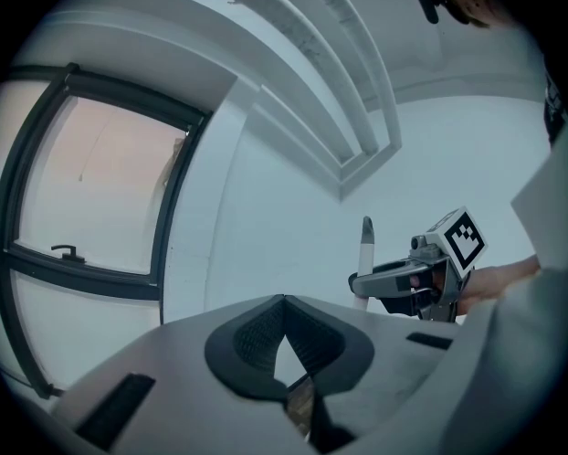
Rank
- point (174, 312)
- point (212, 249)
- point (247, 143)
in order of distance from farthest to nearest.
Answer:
point (247, 143)
point (212, 249)
point (174, 312)

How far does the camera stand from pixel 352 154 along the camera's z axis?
107.5cm

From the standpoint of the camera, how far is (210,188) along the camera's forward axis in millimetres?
362

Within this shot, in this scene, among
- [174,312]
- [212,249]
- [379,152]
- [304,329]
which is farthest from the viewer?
[379,152]

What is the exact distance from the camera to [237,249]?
474mm

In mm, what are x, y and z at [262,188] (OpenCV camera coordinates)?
(-88, -159, 550)

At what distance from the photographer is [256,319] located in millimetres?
70

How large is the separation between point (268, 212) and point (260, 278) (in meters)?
0.275

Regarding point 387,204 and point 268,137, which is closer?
point 268,137

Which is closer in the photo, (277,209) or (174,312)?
(174,312)

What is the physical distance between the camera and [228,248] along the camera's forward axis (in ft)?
1.475

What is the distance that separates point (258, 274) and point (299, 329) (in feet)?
1.590

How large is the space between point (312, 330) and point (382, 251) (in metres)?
0.991

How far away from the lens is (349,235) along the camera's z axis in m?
1.000

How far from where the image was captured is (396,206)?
2.604ft

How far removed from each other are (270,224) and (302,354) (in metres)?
0.522

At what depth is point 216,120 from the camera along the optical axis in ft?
1.164

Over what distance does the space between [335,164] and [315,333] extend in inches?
48.76

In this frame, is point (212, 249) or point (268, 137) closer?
point (212, 249)

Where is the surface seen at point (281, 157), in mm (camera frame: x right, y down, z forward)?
(-11, -338, 626)

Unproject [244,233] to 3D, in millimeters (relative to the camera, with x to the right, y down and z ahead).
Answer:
(-145, 22, 492)

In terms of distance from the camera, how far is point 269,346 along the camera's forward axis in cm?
7.7

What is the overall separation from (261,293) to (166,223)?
0.494m
